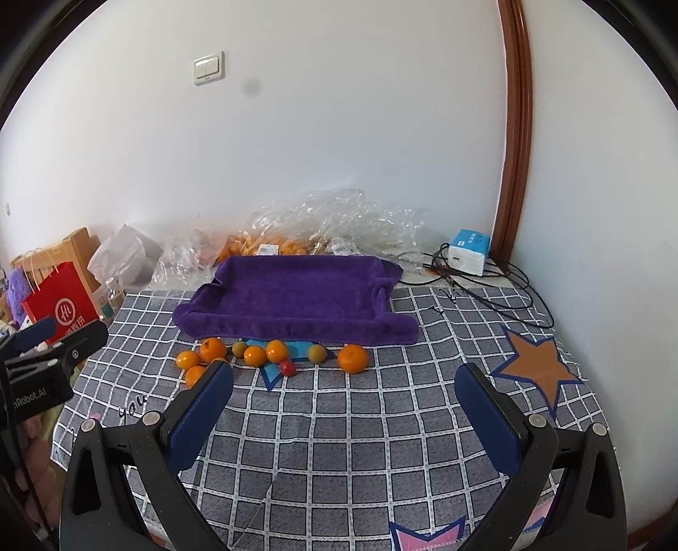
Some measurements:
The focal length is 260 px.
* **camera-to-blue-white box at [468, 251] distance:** 21 inches
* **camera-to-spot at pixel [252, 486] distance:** 8 inches
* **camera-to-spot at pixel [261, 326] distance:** 15 inches
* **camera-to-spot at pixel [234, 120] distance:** 21 inches
